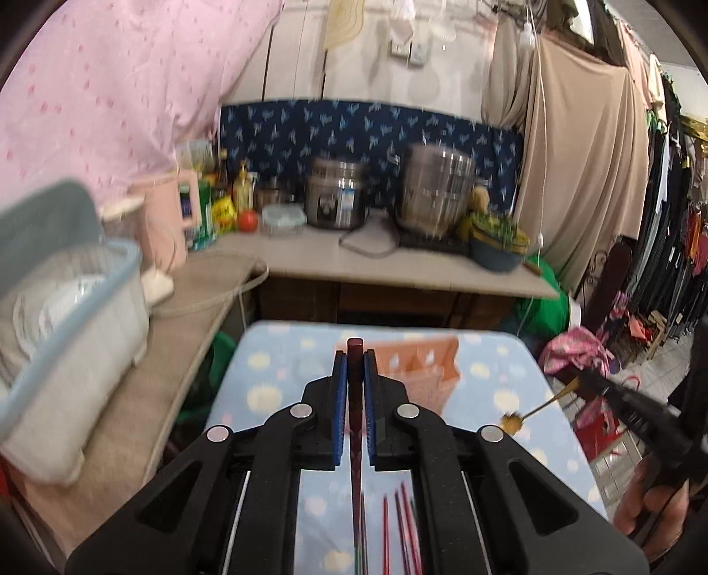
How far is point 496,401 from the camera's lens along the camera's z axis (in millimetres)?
447

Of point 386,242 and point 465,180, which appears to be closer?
point 465,180

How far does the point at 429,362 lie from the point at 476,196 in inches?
33.06

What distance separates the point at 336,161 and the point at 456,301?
0.68m

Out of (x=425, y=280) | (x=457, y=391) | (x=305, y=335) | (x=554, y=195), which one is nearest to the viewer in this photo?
(x=457, y=391)

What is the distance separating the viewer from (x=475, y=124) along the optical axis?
3.365 ft

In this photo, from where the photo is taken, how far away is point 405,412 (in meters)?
0.07

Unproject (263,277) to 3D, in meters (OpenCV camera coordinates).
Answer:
(-0.228, -0.023, 0.653)

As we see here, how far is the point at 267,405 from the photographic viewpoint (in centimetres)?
41.1

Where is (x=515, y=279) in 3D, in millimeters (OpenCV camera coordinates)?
(591, -27, 878)

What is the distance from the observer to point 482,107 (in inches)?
42.22

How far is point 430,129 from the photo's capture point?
1.04 m

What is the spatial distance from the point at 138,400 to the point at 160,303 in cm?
25.9

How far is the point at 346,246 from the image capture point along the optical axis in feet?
2.96

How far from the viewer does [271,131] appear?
3.431 ft

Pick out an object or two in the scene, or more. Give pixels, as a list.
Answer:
- gold spoon [513, 421]
- dark red chopstick [354, 442]

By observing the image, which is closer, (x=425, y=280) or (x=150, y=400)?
(x=150, y=400)

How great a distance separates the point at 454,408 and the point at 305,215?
84.3 centimetres
